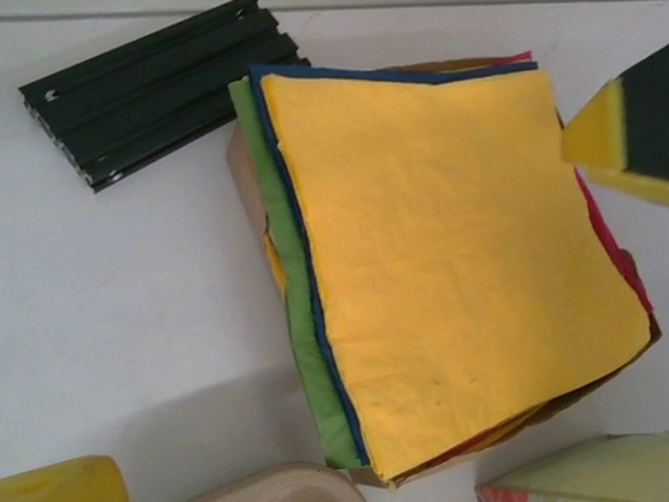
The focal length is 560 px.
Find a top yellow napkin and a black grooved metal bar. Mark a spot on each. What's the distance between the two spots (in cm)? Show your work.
Top yellow napkin: at (476, 300), depth ≈ 30.6 cm
Black grooved metal bar: at (127, 105), depth ≈ 30.0 cm
Difference in the image plane ≈ 21.7 cm
Depth difference = 30.6 - 30.0 = 0.6 cm
Straight-line distance = √(difference in the image plane² + depth difference²) = √(21.7² + 0.6²) = 21.7 cm
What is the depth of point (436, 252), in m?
0.303
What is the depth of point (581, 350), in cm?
32.5
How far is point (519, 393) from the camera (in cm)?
30.1
